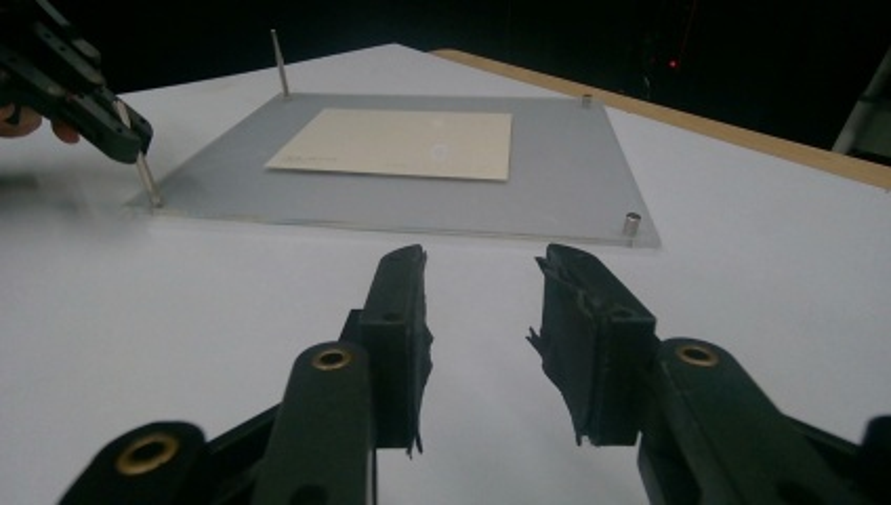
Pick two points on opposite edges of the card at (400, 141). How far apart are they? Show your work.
Physical span ≈ 18.7 cm
Edges: (292, 137), (510, 147)
Span in pixels = √((510 − 292)² + (147 − 137)²) = 218 px
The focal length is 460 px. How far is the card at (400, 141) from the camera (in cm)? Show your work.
Depth = focal length × physical span / span in pixels = 460 × 18.7 / 218 = 39.5 cm
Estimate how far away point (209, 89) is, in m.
0.51
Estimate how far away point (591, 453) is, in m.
0.16
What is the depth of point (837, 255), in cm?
25.6
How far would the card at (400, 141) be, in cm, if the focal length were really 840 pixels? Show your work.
Depth = focal length × physical span / span in pixels = 840 × 18.7 / 218 = 72.1 cm
